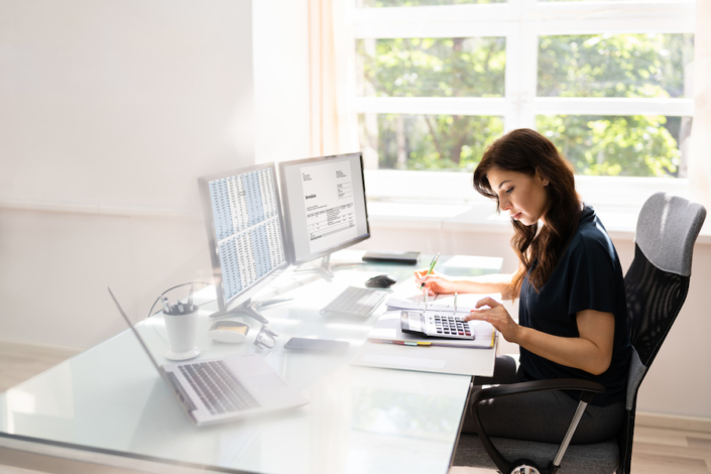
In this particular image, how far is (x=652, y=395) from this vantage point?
223cm

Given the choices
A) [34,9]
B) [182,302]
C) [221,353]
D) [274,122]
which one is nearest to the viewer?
[34,9]

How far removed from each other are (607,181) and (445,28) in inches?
38.0

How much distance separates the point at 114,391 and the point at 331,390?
0.39 m

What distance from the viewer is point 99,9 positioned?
0.31m

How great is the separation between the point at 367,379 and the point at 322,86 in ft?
5.41

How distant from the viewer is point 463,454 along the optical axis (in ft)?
4.19

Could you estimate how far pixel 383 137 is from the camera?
8.84 feet

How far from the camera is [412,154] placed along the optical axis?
2.69 meters

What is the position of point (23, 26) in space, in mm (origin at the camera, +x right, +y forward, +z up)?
(-170, 295, 108)

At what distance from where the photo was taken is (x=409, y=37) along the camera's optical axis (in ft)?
8.45

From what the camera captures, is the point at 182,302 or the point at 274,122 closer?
the point at 182,302

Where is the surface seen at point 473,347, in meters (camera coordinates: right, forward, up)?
(0.26, 1.25, -0.24)

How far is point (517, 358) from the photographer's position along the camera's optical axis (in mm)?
1654

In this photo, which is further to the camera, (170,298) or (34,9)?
(170,298)

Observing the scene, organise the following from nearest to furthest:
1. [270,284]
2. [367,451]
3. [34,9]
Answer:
[34,9] < [367,451] < [270,284]

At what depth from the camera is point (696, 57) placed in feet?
6.91

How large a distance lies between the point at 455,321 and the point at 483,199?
4.24 feet

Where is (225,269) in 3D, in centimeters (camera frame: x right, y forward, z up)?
(-28, 122, -7)

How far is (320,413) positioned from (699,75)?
1.97m

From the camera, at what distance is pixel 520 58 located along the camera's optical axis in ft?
8.10

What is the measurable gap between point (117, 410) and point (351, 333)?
716 mm

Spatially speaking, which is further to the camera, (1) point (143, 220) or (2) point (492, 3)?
(2) point (492, 3)
